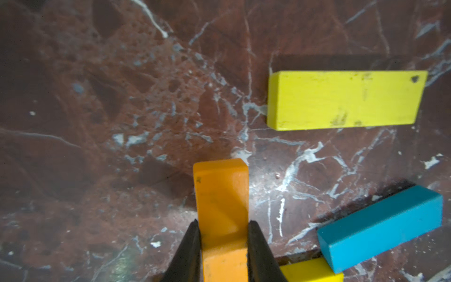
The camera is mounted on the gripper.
How far sideways must you move the gripper to be aligned with the blue bar at column 406, row 214? Report lengths in cm.
Answer: Right: 13.2 cm
How far sideways must you move the gripper to be aligned with the yellow bar at column 313, row 100? Report lengths in cm.
Answer: Right: 4.8 cm
Seen from my wrist camera, is the orange block at column 221, row 177 above or below my line, and how far? Report lengths in cm.
Answer: Up: 3.6 cm
Say whether I should move up or down, in my camera's view, to point at the yellow bar at column 313, row 100.
Answer: Up
